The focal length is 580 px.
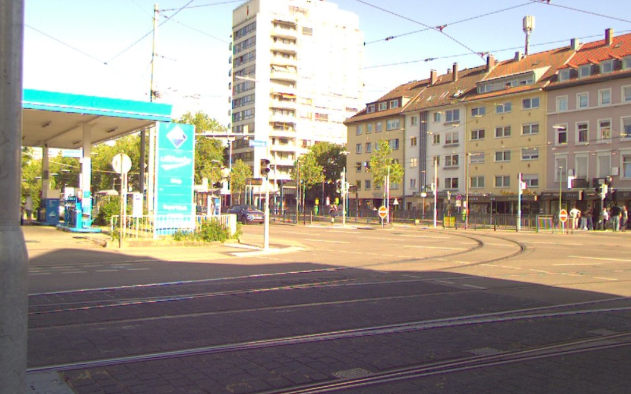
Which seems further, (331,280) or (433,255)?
(433,255)

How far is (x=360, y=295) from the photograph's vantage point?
857cm

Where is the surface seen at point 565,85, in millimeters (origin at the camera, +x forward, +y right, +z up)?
(64585, 25932, 11215)

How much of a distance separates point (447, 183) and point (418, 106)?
36.3 feet

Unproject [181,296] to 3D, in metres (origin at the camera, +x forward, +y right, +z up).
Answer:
(7.92, -1.86, -1.32)

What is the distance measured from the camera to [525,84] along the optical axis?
67.4 m

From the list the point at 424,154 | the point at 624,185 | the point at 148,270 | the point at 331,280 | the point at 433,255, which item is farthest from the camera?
the point at 424,154

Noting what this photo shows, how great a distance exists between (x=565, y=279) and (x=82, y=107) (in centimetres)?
1766

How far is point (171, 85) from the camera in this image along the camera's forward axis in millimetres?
29871

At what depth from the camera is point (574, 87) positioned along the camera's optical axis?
63.7 metres

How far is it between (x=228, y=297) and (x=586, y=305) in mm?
4936

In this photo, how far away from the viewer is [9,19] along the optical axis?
5.42 feet

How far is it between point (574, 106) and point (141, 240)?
5695 centimetres

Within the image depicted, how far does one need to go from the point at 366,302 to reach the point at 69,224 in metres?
19.4

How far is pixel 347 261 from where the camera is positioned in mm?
13743

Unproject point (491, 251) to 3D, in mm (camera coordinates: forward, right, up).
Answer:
(17504, 5016, -1511)

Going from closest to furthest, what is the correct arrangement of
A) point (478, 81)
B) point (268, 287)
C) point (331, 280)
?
1. point (268, 287)
2. point (331, 280)
3. point (478, 81)

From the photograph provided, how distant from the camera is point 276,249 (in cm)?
1752

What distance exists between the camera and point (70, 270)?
11.2 metres

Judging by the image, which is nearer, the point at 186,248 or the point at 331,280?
the point at 331,280

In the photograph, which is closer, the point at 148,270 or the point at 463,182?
the point at 148,270

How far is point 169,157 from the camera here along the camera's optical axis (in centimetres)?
1939

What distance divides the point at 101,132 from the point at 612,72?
50.9 m
